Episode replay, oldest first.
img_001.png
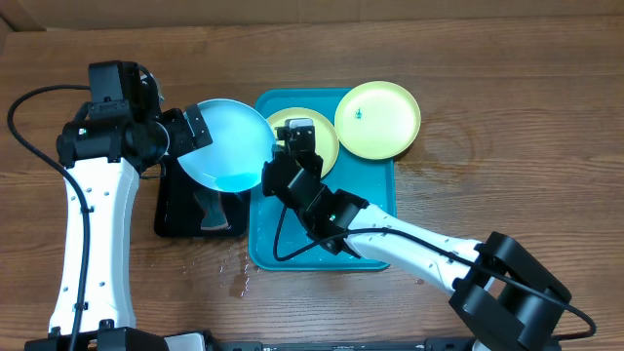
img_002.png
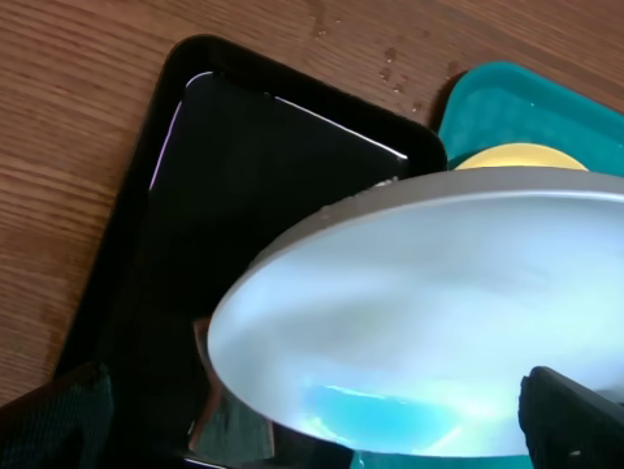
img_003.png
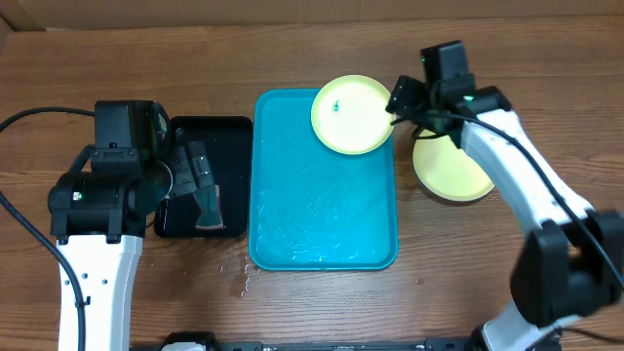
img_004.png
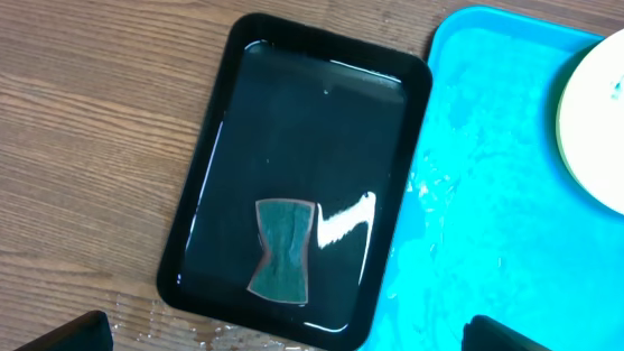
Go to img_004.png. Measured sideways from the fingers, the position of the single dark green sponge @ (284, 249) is 0.4 cm to the left.
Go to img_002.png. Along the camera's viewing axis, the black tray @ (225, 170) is 28.4 cm out.
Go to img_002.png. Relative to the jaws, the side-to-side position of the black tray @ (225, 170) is 6.2 cm to the left.
